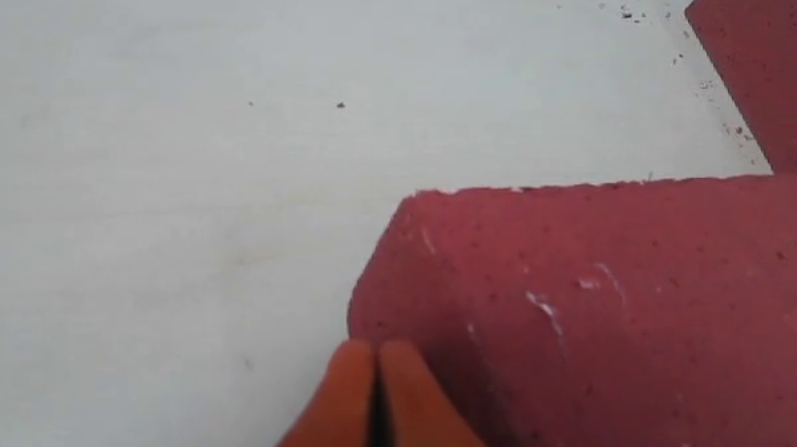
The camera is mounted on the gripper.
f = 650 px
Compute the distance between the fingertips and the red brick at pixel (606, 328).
Something like 4.1 centimetres.

